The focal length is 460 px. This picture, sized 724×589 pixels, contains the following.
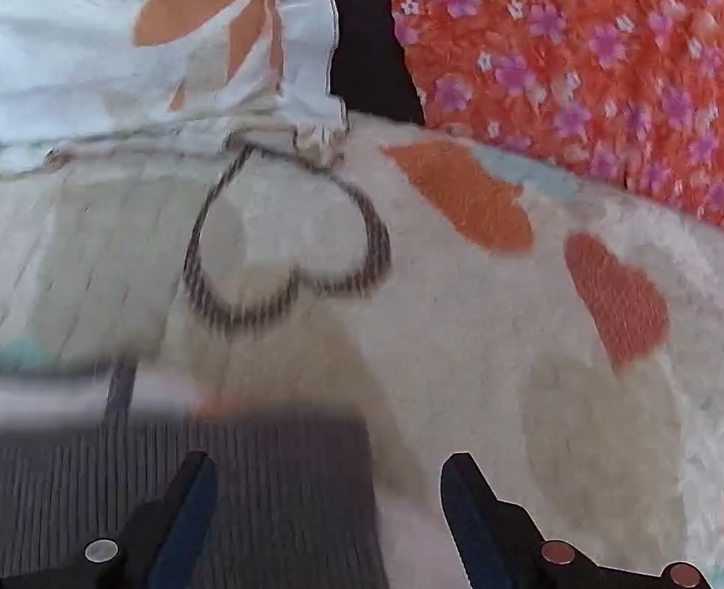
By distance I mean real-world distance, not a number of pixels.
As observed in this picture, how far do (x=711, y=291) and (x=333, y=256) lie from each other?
0.274 metres

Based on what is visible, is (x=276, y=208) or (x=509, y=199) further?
(x=509, y=199)

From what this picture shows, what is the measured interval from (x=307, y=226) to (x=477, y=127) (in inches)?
7.39

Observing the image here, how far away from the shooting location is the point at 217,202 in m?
0.197

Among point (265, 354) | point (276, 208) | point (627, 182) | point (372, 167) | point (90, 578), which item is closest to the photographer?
point (90, 578)

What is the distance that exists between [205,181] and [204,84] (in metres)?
0.080

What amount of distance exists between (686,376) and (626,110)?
0.781 feet

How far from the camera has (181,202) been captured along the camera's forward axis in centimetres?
19.4

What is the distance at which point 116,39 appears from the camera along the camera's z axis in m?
0.206

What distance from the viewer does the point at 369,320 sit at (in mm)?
175

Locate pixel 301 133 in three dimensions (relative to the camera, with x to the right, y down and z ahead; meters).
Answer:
(-0.032, -0.089, 0.240)

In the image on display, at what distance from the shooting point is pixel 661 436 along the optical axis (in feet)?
0.584

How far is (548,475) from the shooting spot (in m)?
0.155

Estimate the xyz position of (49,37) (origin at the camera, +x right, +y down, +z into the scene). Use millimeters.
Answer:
(-176, -157, 192)

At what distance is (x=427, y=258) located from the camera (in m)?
0.203

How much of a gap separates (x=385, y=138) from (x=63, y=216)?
17.6 cm

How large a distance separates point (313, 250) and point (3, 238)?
0.146 metres

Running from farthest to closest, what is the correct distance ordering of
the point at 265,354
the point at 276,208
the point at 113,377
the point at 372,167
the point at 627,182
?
the point at 627,182, the point at 372,167, the point at 276,208, the point at 265,354, the point at 113,377

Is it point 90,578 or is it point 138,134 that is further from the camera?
point 138,134

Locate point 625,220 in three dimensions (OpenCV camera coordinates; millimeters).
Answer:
(180, -54, 275)

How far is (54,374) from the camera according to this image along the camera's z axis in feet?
0.419

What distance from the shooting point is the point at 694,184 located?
0.358 meters

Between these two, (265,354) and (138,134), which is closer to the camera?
(265,354)
